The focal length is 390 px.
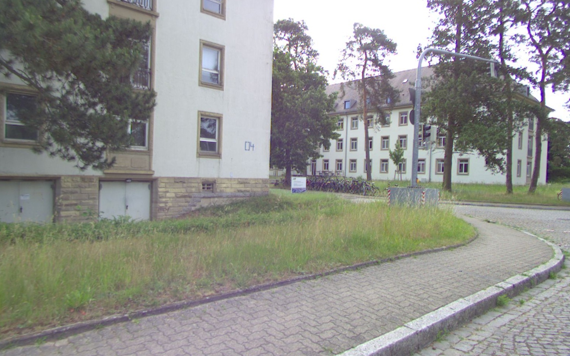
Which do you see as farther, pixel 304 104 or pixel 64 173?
pixel 304 104

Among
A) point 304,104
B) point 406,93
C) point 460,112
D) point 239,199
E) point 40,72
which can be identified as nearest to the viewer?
point 40,72

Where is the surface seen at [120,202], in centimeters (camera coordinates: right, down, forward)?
(-736, 106, 1676)

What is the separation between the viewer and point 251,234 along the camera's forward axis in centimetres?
713

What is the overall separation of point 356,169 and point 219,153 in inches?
1927

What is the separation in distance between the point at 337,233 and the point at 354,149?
2386 inches

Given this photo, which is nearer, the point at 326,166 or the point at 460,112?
the point at 460,112

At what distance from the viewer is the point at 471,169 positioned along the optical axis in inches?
2115

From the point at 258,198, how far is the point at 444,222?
11818 millimetres

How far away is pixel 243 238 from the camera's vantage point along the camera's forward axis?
23.0 ft

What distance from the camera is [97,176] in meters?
15.7

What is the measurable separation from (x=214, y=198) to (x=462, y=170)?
44.4 metres

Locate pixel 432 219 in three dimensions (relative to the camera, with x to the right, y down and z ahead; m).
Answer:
(3.35, 0.92, 9.26)

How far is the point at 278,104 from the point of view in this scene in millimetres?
37224

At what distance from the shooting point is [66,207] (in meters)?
14.9

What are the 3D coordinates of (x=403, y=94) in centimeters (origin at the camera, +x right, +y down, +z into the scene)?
(1836, -1269, 6302)

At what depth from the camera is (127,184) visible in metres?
17.0

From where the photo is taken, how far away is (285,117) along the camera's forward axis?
1373 inches

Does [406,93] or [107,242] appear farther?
[406,93]

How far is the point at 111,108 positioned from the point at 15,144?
20.3 ft

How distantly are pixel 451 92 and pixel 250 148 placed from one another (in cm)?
1471

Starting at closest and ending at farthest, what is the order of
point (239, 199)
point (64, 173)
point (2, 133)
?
point (2, 133)
point (64, 173)
point (239, 199)

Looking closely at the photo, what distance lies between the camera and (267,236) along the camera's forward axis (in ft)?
22.2
